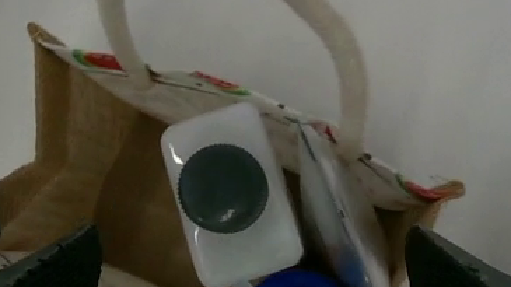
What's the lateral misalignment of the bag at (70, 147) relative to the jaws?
115 mm left
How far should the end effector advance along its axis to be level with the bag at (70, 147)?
141 mm
